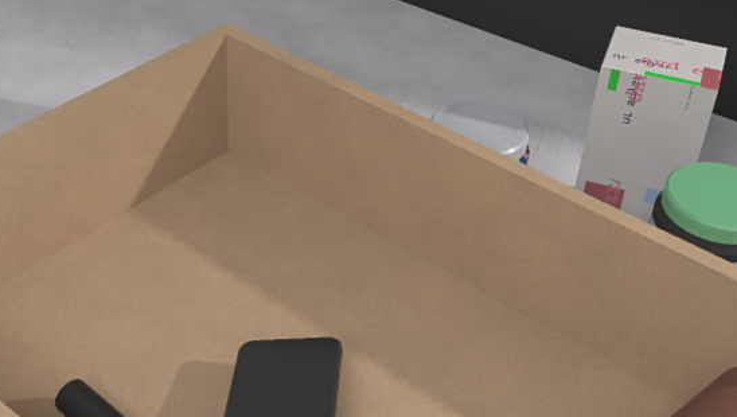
Report the depth value at the box at x=647, y=117. Give it in m. Leave out the unit.
0.874
Distance from pixel x=171, y=339 to the box at x=647, y=117, in m? Leave out the unit.
0.389
What's the depth to pixel x=171, y=339, in m? Leave out the unit.
0.824
How much distance separates the camera from pixel x=440, y=363, in m? Leave out the unit.
0.823
As seen in the photo, which lies farther from the camera: pixel x=158, y=155 or pixel x=568, y=190?
pixel x=158, y=155
Pixel x=23, y=205 is how far from the camera, in m? Leave out the unit.
0.838
Can you tell how far pixel x=716, y=225 is from the camera, in m? Leave out the unit.
0.768
How far does the camera sit from pixel x=500, y=210, in m? Leave out the unit.
0.836
